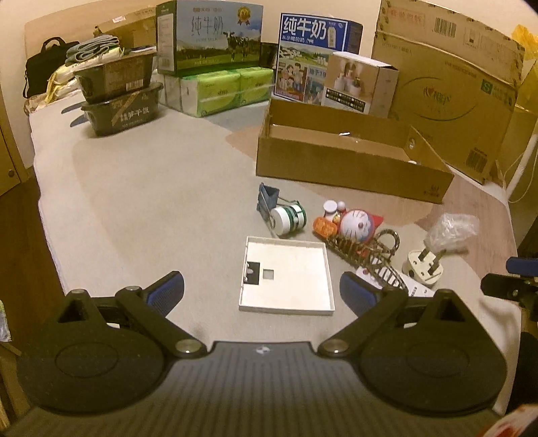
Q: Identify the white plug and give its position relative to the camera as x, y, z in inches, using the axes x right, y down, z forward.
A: 7.4, 2.7, 9.4
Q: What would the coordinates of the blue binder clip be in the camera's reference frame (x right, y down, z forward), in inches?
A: 0.3, -0.7, 11.3
